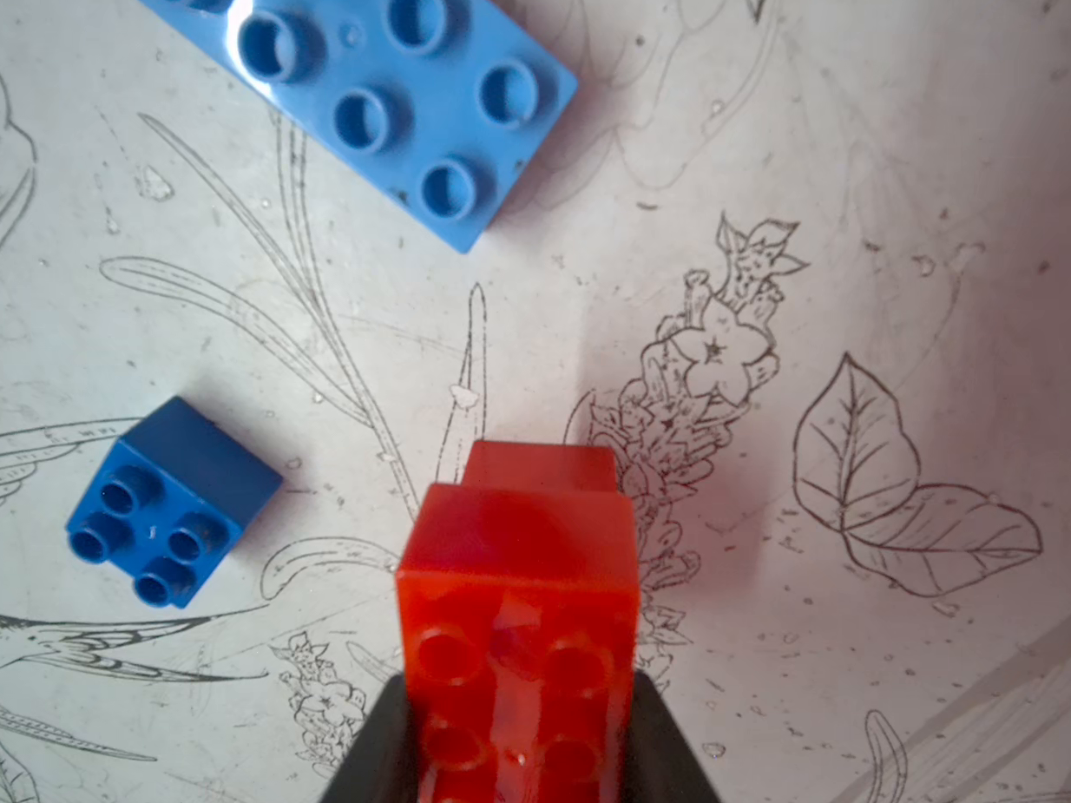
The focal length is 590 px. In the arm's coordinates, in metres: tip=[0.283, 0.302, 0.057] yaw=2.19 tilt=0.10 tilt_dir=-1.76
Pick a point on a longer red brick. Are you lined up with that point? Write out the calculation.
Longer red brick: at (520, 660)
Where the gripper would land: (519, 710)
Error right in the picture ~ 0.000 m
Error up in the picture ~ 0.019 m
Picture right, in the arm's axes = (cos(yaw), sin(yaw)) = (cos(2.19), sin(2.19)) = (-0.580, 0.814)
Picture up, in the arm's axes = (-sin(yaw), cos(yaw)) = (-0.814, -0.580)
Move = error right * picture right + error up * picture up = 0.000 * (-0.580, 0.814) + 0.019 * (-0.814, -0.580) = (-0.015, -0.011) m
Goal = tip + move = (0.283, 0.302) + (-0.015, -0.011) = (0.268, 0.291) m
Distance to move = sqrt((-0.015)**2 + (-0.011)**2) = 0.019 m
Lined up (within 0.02 m)? 0.019 < 0.02, so yes
